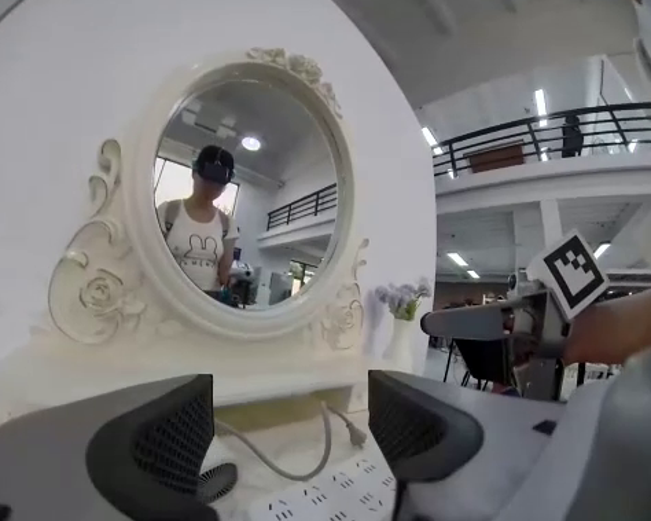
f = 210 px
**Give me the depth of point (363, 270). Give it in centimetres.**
Estimated at 60.7 cm.

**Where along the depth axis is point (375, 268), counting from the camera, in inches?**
26.5 in.

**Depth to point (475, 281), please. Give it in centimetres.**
It's about 494.7 cm away.

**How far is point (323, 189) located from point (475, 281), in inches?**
234.9 in or so.

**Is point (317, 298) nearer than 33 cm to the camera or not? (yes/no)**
No.

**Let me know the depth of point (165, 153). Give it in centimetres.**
It's about 27.7 cm away.

